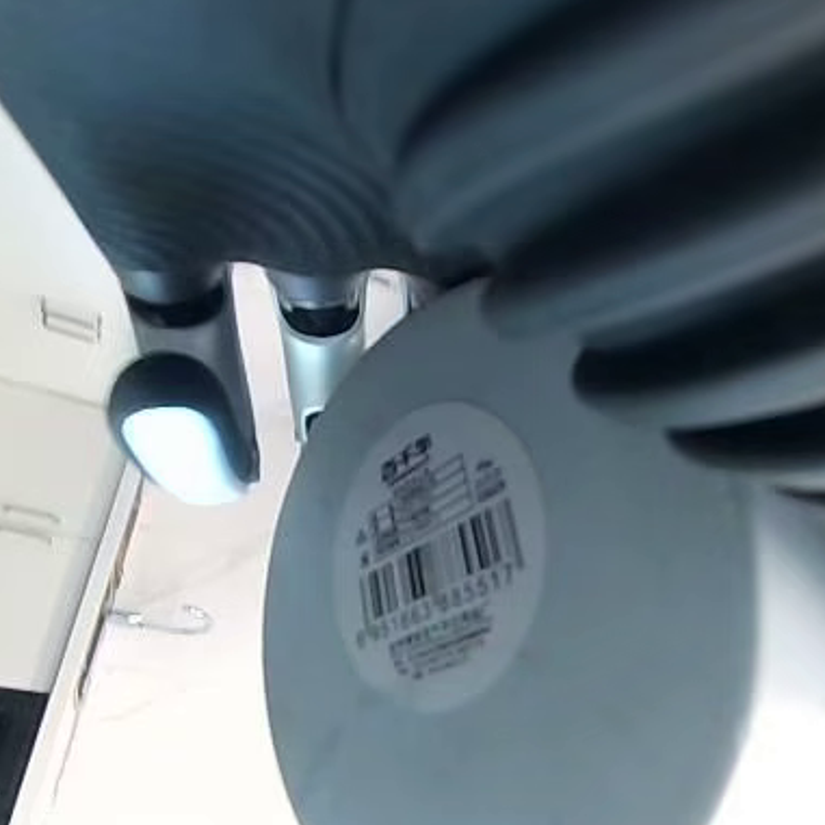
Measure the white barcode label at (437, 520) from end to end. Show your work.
True size ~ 4.1 cm
Opposite edges: (432, 408), (447, 709)
Size in pixels = sqrt((447 - 432)**2 + (709 - 408)**2) = 301 px
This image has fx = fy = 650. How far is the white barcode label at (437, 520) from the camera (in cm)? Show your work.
Distance from the camera = focal length * true size / size in pixels = 650 * 4.1 / 301 = 8.9 cm
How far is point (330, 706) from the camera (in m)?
0.102
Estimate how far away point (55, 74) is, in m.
0.061
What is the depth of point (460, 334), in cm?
9.4
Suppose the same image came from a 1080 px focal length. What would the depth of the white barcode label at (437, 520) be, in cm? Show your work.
Distance from the camera = focal length * true size / size in pixels = 1080 * 4.1 / 301 = 14.7 cm
